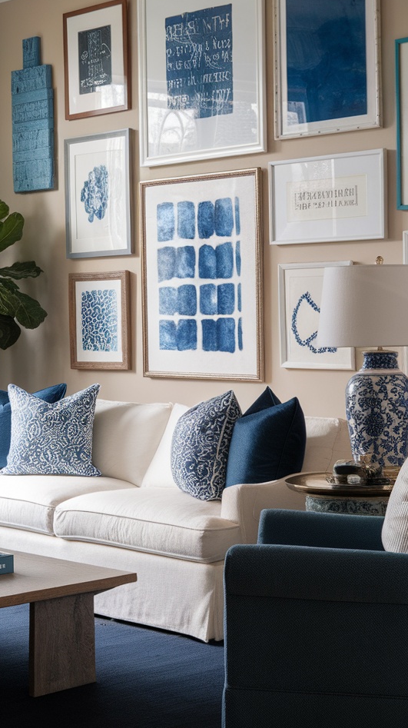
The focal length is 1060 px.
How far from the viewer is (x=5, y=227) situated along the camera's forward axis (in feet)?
18.9

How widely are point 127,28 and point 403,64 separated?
1.70 meters

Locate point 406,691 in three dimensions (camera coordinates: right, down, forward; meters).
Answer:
(0.49, 0.80, 2.60)

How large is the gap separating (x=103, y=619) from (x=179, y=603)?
465 millimetres

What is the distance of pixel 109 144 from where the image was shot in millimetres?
5645

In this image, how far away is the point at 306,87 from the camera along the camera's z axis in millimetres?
4778

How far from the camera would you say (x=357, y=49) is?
181 inches

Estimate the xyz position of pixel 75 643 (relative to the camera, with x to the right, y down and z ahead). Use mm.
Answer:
(-409, 891, 3353)

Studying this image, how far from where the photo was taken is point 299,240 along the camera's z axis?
4844 millimetres

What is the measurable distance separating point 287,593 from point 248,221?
273 centimetres

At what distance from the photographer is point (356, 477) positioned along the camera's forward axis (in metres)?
3.51

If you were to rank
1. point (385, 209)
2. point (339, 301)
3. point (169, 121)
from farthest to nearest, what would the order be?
point (169, 121), point (385, 209), point (339, 301)

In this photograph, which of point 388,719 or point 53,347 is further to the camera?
point 53,347

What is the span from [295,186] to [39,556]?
7.12ft

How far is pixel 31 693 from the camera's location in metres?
3.27

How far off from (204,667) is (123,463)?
1.50 meters

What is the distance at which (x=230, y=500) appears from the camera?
12.8 ft

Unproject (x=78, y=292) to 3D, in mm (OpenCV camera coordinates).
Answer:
(-695, -396, 5840)

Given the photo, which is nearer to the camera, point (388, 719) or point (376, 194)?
point (388, 719)

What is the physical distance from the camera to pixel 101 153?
5.69m

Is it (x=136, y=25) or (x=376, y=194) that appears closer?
(x=376, y=194)

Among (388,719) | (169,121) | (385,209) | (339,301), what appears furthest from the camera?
(169,121)

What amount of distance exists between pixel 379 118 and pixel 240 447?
157 cm
